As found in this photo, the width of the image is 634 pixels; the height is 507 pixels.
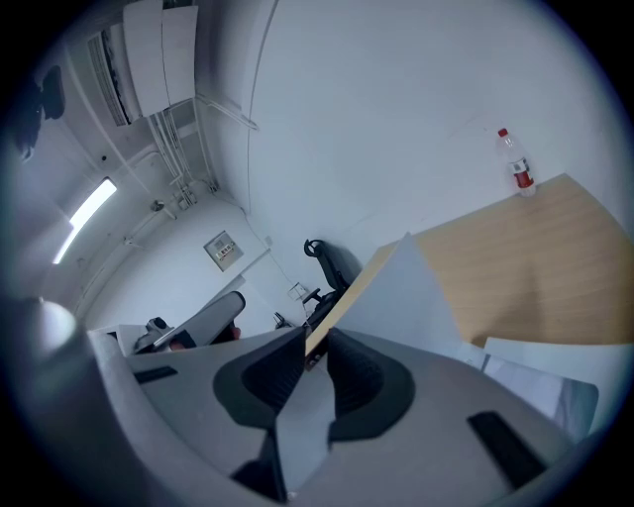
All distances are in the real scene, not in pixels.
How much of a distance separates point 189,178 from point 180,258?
4.262 ft

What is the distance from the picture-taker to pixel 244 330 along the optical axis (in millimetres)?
2230

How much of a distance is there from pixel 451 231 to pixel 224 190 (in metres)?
3.147

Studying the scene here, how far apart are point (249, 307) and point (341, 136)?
2603mm

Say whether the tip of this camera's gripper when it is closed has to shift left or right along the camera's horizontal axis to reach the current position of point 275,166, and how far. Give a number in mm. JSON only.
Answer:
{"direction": "left", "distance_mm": 354}

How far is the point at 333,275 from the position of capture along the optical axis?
1.219 m

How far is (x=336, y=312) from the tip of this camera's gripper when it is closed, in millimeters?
640

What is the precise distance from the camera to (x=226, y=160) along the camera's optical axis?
5.177 ft

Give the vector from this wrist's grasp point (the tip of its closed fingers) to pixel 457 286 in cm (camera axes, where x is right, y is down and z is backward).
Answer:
(37.0, 2.7, -20.2)

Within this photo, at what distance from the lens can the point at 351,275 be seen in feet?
4.790

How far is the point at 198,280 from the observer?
202.3 cm

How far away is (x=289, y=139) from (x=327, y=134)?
31.5cm

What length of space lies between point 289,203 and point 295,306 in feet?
6.342

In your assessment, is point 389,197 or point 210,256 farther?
point 210,256

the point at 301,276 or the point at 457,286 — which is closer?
the point at 457,286

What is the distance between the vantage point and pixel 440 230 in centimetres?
55.3

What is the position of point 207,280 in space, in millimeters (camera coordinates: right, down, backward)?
(-1825, 397, -2085)

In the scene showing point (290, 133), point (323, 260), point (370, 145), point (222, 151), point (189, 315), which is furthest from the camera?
point (189, 315)

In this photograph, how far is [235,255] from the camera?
7.629 feet

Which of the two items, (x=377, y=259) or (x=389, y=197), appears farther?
(x=377, y=259)

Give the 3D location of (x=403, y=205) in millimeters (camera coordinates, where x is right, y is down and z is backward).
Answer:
(410, -249, -655)

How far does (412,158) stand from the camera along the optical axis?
0.487m

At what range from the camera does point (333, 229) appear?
1.161 m

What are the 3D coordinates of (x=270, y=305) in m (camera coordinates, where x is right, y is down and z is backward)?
(-0.854, 0.862, -2.479)

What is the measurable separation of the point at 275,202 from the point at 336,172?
884 mm

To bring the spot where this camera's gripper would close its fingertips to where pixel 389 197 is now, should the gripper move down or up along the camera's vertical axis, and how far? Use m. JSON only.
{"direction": "up", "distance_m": 0.348}

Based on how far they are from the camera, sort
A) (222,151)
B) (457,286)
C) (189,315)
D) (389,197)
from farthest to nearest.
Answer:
(189,315) > (222,151) > (389,197) > (457,286)
